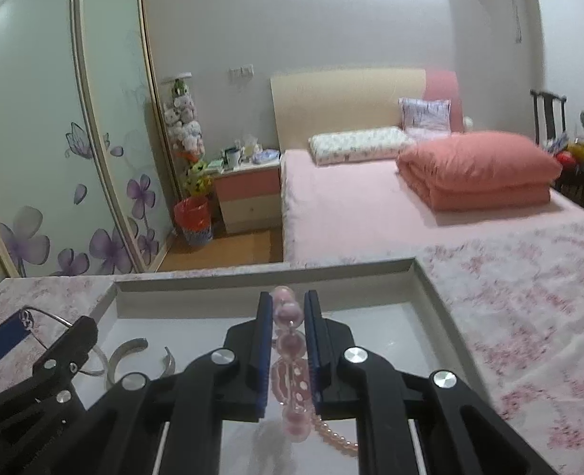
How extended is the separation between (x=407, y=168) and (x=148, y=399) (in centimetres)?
147.7

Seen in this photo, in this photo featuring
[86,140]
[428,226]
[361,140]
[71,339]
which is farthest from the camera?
[361,140]

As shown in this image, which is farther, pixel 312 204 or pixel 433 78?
pixel 433 78

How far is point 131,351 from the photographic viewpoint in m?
0.238

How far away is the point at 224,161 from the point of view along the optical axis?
6.560 ft

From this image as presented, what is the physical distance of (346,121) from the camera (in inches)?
78.20

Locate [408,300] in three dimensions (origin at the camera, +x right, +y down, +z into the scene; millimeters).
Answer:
(112, 61, 260)

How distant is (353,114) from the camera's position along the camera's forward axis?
6.441ft

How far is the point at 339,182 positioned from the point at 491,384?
134.7 centimetres

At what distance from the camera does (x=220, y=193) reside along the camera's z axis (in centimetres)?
195.8

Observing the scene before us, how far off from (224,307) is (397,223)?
89.2cm

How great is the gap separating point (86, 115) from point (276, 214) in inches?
54.25

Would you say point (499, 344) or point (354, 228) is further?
point (354, 228)

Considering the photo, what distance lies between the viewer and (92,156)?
1.219 m

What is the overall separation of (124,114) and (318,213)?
1.372 metres

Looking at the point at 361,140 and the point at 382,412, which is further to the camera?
the point at 361,140

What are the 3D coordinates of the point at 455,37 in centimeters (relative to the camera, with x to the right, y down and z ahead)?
(136.2, -163.3, 170.4)

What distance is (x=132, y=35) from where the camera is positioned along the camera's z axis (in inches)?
57.81

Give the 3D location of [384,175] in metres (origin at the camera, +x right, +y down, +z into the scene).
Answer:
(0.488, -0.325, 1.466)

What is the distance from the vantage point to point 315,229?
1071 mm

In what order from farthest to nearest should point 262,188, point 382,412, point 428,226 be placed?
point 262,188 → point 428,226 → point 382,412

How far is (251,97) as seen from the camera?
196.6 centimetres

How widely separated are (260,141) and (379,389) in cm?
220.4
